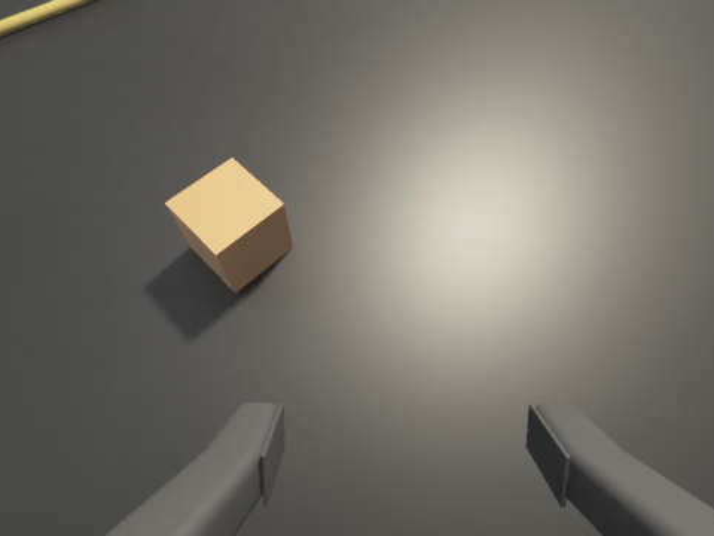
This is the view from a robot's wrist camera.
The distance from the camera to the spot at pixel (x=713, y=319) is 0.216 m.
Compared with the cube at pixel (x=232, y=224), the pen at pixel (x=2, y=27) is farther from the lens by 0.104 m.
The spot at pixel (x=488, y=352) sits 0.207 m from the camera.
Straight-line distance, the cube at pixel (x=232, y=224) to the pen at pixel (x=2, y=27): 0.243 m.
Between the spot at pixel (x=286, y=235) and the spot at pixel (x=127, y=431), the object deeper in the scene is the spot at pixel (x=286, y=235).
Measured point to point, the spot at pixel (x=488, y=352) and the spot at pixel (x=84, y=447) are 0.170 m apart.
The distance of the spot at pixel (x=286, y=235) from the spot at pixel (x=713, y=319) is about 0.199 m.
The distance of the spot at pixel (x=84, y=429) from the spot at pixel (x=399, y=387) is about 0.129 m.
